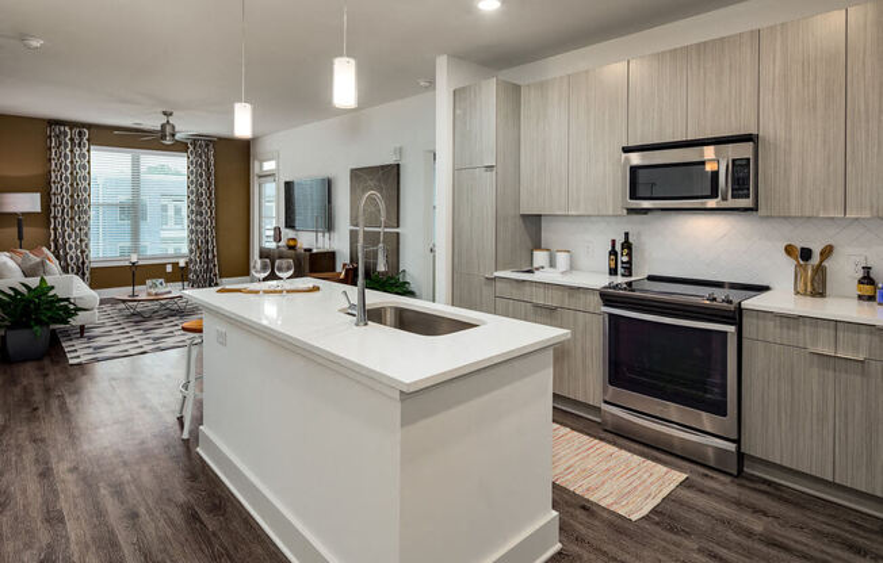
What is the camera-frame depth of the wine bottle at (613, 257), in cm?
376.6
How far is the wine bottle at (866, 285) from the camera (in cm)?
266.6
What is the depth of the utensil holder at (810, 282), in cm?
286.1
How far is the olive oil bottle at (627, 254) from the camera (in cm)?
368.2
